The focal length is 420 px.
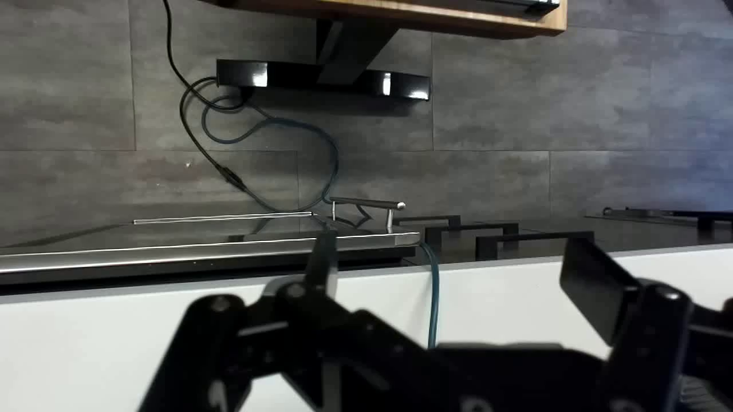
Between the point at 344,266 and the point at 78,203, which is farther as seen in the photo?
the point at 78,203

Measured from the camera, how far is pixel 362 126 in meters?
1.411

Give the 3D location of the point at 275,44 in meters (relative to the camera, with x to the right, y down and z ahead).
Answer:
(-0.298, -0.521, 1.343)

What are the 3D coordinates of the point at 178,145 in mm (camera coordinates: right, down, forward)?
(-592, -193, 1305)

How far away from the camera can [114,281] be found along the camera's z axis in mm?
488

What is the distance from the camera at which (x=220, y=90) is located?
1317 mm

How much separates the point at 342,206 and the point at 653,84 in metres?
1.367

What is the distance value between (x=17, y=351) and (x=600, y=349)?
68.8 cm

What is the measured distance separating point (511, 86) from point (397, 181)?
1.816ft

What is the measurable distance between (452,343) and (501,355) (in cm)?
45.5

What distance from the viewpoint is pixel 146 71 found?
127.7cm

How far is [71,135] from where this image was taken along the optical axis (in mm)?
1240

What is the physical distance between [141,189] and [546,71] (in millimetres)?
1448

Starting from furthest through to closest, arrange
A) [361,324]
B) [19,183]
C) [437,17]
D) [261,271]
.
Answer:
1. [19,183]
2. [437,17]
3. [261,271]
4. [361,324]

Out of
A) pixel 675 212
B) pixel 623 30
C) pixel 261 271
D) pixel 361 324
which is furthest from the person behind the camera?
pixel 623 30

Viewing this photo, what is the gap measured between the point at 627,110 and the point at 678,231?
30.45 inches

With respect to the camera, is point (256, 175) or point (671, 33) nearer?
point (256, 175)

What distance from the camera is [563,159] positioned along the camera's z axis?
5.189 ft

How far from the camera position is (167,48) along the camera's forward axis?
1.284m

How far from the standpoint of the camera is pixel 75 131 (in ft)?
4.073

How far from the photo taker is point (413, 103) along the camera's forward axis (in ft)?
4.730

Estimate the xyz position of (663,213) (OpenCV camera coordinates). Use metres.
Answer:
(0.952, 0.018, 1.360)

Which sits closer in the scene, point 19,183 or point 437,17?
point 437,17
